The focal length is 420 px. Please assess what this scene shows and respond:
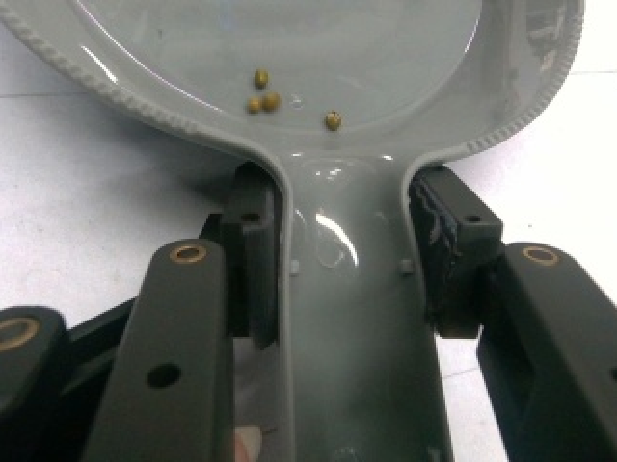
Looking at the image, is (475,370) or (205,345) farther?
(475,370)

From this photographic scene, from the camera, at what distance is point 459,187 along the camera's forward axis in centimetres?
8.9

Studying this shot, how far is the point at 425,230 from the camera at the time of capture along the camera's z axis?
0.088 m

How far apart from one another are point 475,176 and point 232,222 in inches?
3.59

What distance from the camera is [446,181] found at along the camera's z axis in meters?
0.091

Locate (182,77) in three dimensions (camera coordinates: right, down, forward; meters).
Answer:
(-0.034, -0.041, 0.112)

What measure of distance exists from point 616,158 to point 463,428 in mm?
114

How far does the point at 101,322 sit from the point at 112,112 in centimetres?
6.4

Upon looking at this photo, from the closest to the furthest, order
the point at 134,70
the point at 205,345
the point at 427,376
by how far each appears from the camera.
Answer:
the point at 205,345, the point at 427,376, the point at 134,70

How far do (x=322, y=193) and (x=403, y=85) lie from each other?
56 mm

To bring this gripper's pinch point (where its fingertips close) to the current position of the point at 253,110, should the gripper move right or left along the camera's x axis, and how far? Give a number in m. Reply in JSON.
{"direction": "left", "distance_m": 0.021}

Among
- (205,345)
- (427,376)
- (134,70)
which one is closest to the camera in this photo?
(205,345)

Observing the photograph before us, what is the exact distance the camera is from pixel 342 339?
0.082 meters

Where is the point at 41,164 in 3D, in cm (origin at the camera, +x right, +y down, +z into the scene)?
(-6.4, -1.6, 10.0)

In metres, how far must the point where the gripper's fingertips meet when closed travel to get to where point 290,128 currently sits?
0.027

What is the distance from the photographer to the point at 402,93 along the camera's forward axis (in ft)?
0.414

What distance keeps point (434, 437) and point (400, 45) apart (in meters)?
0.111

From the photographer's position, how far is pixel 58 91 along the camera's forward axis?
107mm

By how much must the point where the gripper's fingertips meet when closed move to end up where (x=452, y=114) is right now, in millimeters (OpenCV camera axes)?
(34, -28, 9)

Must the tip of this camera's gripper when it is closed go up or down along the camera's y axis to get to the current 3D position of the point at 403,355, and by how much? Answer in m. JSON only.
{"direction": "down", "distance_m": 0.029}

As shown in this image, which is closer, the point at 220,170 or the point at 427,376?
the point at 427,376

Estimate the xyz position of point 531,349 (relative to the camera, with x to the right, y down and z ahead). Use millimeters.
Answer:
(34, 18, 63)

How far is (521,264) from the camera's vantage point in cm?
7.3

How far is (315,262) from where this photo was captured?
8.7 cm

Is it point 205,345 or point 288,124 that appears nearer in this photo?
point 205,345

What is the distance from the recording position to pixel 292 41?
122 millimetres
